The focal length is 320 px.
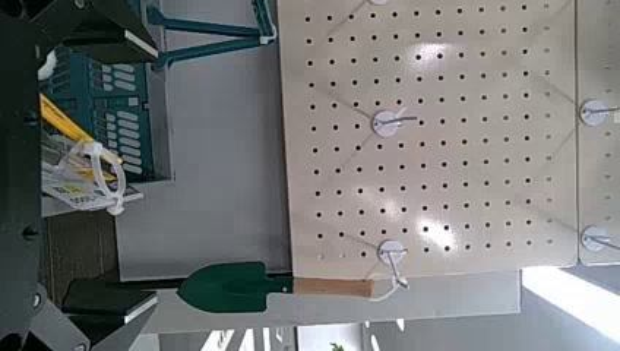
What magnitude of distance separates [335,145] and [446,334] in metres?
0.968

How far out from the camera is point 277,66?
45.0cm

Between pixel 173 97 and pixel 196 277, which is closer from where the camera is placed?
pixel 196 277

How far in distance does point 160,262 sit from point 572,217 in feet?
1.941

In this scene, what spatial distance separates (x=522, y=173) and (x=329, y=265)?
0.293m

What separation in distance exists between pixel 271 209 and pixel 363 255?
14.5cm

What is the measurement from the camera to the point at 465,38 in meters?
0.419

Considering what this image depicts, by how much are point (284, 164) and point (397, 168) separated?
158 mm

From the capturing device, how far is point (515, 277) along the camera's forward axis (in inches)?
18.51

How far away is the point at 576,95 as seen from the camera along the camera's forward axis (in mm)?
425

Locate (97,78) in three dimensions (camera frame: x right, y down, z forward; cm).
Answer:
(-21.9, -10.2, 32.1)

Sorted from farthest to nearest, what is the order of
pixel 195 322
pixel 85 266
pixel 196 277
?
1. pixel 195 322
2. pixel 85 266
3. pixel 196 277

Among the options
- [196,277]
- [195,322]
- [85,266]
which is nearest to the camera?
[196,277]

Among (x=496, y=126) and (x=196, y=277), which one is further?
(x=496, y=126)

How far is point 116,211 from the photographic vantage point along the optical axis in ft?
0.653

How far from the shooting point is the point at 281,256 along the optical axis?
466 millimetres

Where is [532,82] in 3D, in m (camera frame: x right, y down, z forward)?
(0.299, -0.129, 0.423)

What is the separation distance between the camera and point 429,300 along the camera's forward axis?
472mm

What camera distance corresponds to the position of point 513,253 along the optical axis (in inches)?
17.22

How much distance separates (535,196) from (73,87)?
1.865 feet

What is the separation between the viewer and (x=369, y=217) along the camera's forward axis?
1.418ft

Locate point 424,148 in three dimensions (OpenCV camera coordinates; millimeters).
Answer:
(153, -40, 427)
